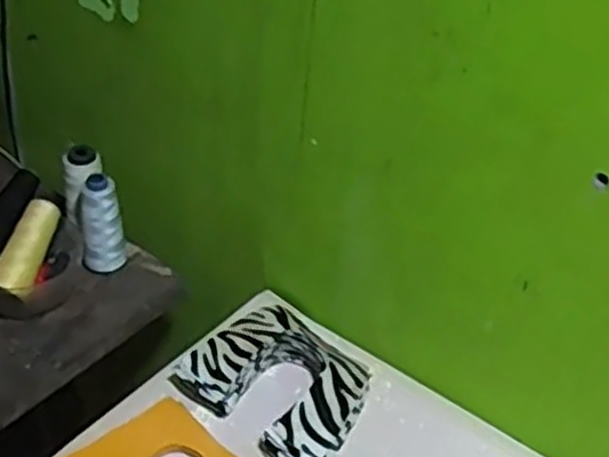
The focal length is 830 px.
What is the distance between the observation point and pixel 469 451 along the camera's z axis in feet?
2.509

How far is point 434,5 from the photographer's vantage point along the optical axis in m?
0.623

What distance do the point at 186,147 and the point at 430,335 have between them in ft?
1.105

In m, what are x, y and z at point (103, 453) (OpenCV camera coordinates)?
(-0.174, 0.195, 0.718)

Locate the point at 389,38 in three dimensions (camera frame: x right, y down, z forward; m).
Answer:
(0.068, -0.152, 0.671)

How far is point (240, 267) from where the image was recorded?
3.006ft

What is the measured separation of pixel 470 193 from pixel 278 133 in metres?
0.209

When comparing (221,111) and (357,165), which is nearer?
(357,165)

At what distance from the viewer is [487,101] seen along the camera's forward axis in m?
0.639

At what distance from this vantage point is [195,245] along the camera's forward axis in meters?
0.939

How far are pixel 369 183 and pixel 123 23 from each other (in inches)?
13.41

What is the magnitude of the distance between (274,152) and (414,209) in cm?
16.3

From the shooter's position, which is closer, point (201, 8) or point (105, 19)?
point (201, 8)

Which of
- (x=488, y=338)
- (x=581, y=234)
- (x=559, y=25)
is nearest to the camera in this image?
(x=559, y=25)

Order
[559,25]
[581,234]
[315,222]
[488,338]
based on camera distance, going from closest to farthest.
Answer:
[559,25]
[581,234]
[488,338]
[315,222]

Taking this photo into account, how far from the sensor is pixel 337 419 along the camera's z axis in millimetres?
734

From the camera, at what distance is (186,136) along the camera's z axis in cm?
91.2

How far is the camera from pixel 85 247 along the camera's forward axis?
2.961 ft

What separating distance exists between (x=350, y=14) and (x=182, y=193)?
0.347 meters

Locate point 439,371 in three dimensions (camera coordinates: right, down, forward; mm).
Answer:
(133, 141, 817)

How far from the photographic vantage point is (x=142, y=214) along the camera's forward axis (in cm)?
100.0

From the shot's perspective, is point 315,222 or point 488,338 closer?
point 488,338

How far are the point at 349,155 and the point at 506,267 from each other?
17.4 cm
